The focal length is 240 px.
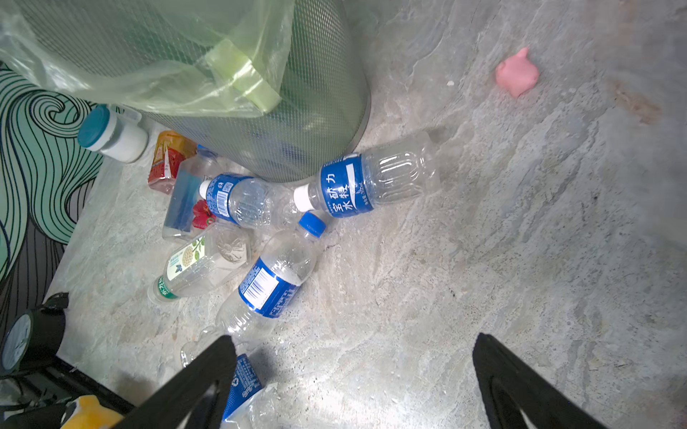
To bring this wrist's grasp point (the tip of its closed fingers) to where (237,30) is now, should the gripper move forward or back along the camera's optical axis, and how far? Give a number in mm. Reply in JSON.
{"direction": "forward", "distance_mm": 53}

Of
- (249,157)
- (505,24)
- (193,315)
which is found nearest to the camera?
(249,157)

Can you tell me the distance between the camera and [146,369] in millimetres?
358

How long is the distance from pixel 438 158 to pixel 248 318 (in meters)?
0.267

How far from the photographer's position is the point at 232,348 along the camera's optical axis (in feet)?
0.310

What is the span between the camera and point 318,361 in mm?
269

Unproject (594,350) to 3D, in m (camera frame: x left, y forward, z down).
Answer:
(-0.191, 0.191, 0.104)

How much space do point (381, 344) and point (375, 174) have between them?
16.3 cm

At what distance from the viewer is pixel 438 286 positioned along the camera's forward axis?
24.5 cm

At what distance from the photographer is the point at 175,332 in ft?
1.174

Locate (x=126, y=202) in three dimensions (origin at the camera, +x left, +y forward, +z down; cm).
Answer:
(47.3, 50.4, -1.7)

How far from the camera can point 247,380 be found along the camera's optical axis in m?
0.258

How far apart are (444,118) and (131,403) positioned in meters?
0.571

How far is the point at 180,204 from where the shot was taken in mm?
351

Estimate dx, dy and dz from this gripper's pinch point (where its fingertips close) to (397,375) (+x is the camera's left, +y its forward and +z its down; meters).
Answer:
(-0.044, 0.142, 0.101)

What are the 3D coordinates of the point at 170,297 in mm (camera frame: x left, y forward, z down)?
(258, 341, 115)

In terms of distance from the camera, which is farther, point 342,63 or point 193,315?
point 193,315

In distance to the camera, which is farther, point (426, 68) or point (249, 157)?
point (426, 68)

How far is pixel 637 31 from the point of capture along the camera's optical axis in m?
0.243

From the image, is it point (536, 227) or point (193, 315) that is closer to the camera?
point (536, 227)

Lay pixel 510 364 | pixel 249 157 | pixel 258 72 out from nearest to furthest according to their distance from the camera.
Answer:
1. pixel 510 364
2. pixel 258 72
3. pixel 249 157

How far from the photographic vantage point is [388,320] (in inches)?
9.99

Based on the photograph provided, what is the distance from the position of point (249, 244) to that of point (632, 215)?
413 mm

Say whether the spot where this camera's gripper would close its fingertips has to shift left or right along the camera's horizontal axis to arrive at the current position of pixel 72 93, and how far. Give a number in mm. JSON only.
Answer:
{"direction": "left", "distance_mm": 137}

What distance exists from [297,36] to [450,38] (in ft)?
0.780

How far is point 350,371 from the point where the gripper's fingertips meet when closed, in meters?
0.192

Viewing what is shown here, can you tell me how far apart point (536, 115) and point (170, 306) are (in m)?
0.546
